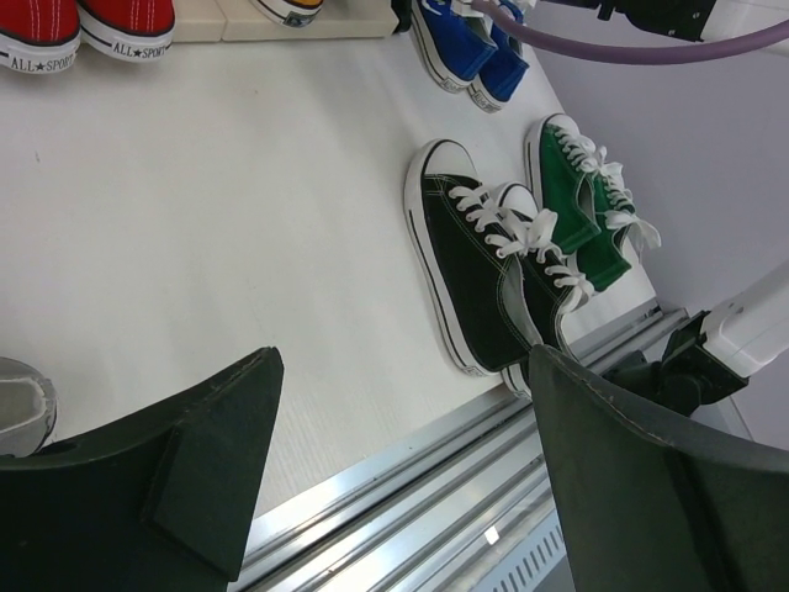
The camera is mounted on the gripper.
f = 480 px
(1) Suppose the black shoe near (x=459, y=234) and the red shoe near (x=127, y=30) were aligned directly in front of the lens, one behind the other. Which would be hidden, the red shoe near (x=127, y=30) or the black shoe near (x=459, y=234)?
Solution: The black shoe.
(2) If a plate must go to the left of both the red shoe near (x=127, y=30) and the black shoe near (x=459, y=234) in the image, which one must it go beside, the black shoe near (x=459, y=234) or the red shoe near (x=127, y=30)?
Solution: The red shoe.
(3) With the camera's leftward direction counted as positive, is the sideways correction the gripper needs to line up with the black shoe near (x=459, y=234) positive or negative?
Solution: Negative.
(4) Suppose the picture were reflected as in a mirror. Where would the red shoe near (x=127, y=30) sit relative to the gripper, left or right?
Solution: Right.
